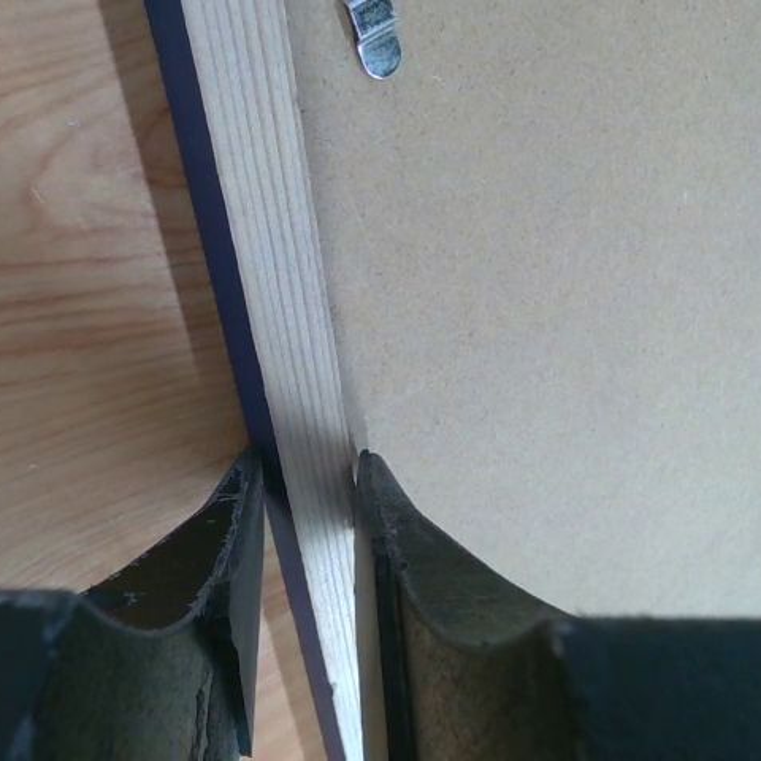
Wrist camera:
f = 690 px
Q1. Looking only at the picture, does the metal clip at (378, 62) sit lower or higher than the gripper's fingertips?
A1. The metal clip at (378, 62) is higher in the picture.

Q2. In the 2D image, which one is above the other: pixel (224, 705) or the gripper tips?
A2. In the 2D image, the gripper tips are above pixel (224, 705).

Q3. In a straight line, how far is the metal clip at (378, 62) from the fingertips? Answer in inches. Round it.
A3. I'd put it at 3 inches.

